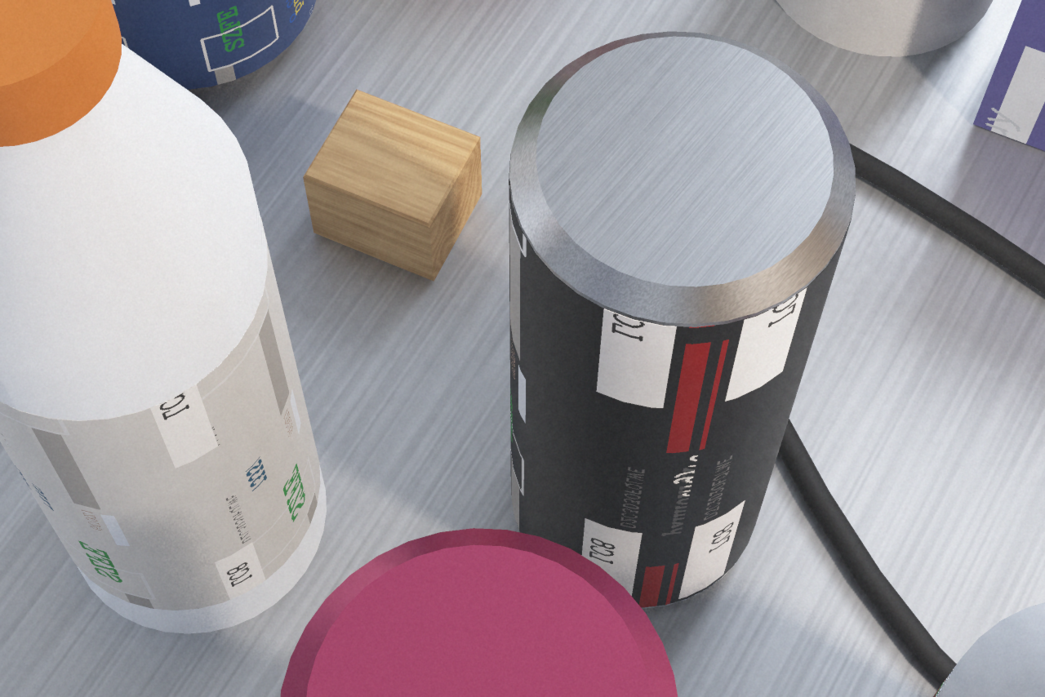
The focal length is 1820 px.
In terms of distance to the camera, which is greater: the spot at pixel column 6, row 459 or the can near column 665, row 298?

The spot at pixel column 6, row 459

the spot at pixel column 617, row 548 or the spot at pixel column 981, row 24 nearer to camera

The spot at pixel column 617, row 548

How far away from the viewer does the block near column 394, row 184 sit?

0.401 m

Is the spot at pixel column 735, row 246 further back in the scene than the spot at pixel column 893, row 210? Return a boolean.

False

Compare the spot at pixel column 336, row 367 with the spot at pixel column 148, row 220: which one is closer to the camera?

The spot at pixel column 148, row 220

